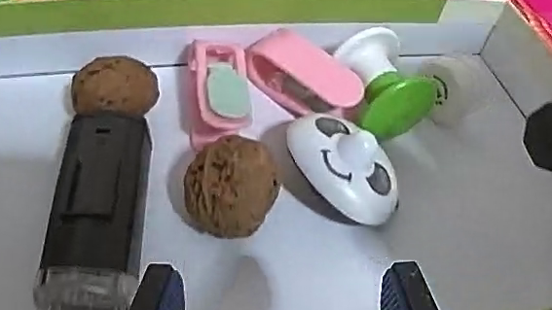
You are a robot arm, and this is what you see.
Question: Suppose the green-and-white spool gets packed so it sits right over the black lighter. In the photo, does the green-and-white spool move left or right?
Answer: left

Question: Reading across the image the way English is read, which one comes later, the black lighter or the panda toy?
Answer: the panda toy

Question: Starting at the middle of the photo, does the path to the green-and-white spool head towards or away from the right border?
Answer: towards

